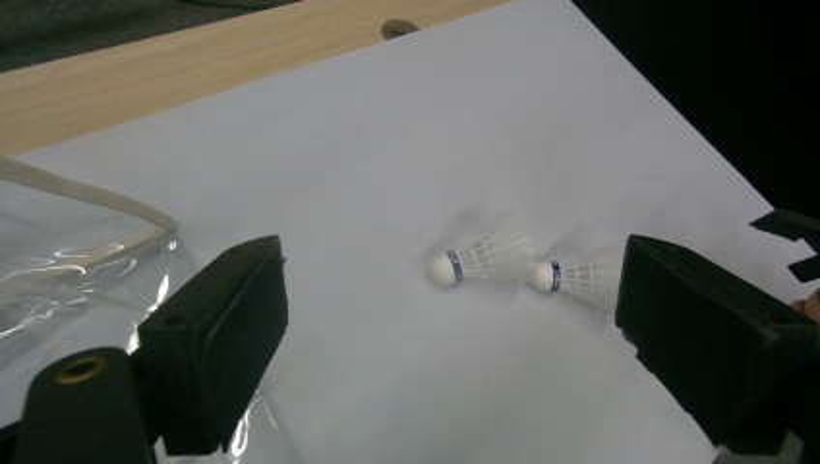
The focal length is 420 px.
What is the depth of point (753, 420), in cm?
6.5
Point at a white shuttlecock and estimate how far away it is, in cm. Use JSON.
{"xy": [490, 256], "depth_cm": 33.0}
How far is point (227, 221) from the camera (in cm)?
32.8
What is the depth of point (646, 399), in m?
0.357
